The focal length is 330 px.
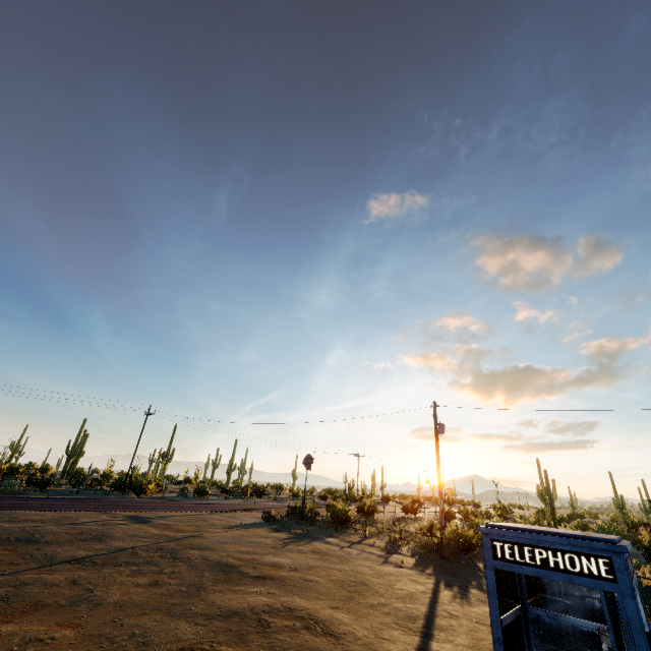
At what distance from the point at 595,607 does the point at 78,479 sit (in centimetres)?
4850

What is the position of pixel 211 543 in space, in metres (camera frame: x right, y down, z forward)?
(-4.90, 9.34, 13.94)

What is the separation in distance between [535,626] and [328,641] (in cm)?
545

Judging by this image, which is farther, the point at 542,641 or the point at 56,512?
the point at 56,512

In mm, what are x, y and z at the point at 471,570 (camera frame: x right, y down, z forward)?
(6569, 11009, 14648)

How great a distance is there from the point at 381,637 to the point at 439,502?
1355 cm

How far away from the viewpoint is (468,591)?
11203 millimetres

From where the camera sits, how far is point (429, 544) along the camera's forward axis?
17.3 m

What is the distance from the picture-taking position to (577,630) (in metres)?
2.98

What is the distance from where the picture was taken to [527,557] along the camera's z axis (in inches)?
105

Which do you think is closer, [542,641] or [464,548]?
[542,641]

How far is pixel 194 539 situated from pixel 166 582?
5768mm

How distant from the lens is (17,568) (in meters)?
9.30

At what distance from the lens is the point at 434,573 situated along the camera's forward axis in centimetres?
1332

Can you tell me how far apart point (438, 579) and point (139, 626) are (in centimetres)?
1061

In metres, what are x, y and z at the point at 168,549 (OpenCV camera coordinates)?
(-6.04, 8.61, 12.50)

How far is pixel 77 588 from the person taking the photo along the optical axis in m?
8.23

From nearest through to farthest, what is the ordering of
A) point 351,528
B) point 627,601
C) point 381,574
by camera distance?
1. point 627,601
2. point 381,574
3. point 351,528

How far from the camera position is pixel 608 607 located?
93.4 inches

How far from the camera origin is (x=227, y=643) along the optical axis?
20.7 ft

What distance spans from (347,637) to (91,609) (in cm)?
569

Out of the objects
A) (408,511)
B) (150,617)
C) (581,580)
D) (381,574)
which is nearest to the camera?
(581,580)
